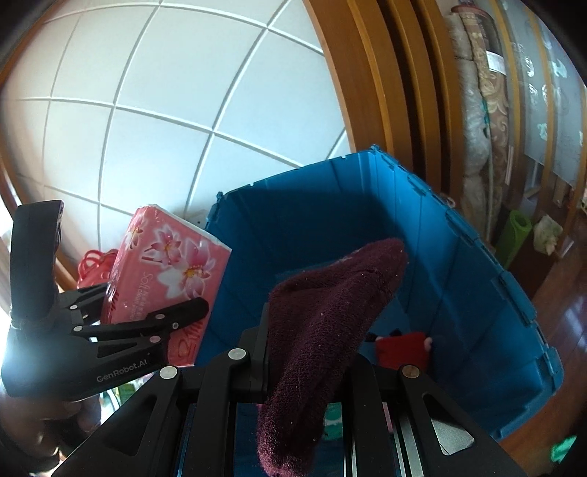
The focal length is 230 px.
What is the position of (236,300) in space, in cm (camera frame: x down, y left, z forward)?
(9.7, 10.1, 42.6)

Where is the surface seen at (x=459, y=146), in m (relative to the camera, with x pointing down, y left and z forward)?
(-0.424, -0.692, 0.650)

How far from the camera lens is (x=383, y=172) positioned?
1.459ft

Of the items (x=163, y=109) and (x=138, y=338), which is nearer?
(x=138, y=338)

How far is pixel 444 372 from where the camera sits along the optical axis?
0.908ft

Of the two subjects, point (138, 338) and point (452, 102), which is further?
point (452, 102)

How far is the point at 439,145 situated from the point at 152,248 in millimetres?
923

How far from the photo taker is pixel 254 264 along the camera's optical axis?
22.51 inches

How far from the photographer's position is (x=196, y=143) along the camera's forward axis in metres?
0.69

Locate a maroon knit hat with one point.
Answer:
(323,330)

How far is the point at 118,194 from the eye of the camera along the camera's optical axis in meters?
0.73

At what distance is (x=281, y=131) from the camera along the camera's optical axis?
71.6 centimetres

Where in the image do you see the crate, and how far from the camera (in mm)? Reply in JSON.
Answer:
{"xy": [459, 264], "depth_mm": 235}

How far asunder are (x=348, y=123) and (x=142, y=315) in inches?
29.32

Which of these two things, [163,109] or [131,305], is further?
[163,109]

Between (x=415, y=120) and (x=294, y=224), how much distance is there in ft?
1.90

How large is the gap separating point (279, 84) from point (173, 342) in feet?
2.56

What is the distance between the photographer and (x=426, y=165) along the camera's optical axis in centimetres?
69.8

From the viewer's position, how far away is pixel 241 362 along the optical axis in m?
0.07

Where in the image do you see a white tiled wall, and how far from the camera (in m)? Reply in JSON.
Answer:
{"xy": [183, 110], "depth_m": 0.606}
